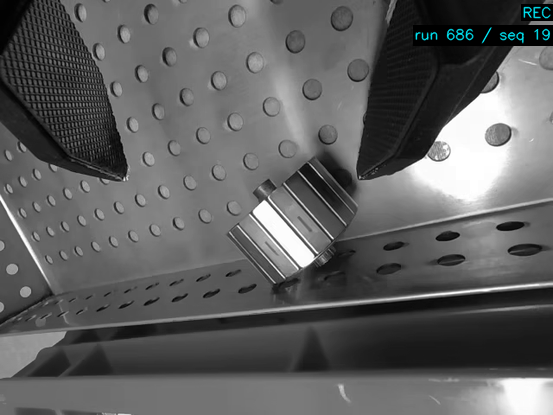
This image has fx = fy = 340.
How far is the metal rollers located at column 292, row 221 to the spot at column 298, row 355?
roughly 3.9 centimetres
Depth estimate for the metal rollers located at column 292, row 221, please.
roughly 10.6 centimetres
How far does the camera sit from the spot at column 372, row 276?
roughly 10.1 centimetres
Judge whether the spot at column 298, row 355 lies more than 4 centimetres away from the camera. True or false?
true
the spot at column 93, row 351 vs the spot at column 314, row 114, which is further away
the spot at column 93, row 351
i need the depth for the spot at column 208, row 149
roughly 14.2 centimetres
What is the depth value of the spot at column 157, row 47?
roughly 13.6 centimetres
